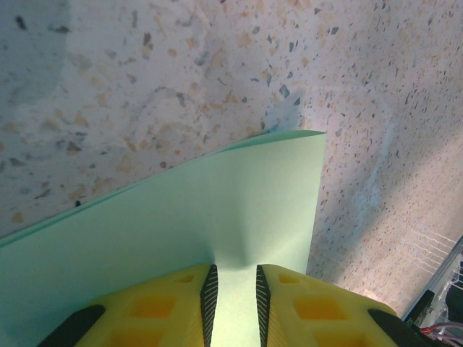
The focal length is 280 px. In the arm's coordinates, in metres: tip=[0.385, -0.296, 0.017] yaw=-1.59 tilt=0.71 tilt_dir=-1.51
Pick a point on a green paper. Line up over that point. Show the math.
Green paper: at (234, 209)
Where the gripper would land: (227, 269)
Gap right in the image ≈ 0.003 m
Gap up in the image ≈ 0.023 m
Image right, in the arm's axes = (cos(yaw), sin(yaw)) = (cos(-1.59), sin(-1.59)) = (-0.019, -1.000)
Image up, in the arm's axes = (-sin(yaw), cos(yaw)) = (1.000, -0.019)
Move = gap right × image right + gap up × image up = 0.003 × (-0.019, -1.000) + 0.023 × (1.000, -0.019) = (0.023, -0.003) m
Goal = tip + move = (0.385, -0.296) + (0.023, -0.003) = (0.408, -0.299) m
Distance to move = √(0.023² + (-0.003)²) = 0.023 m
Lined up already (within 0.02 m)? 0.023 ≥ 0.02, so no
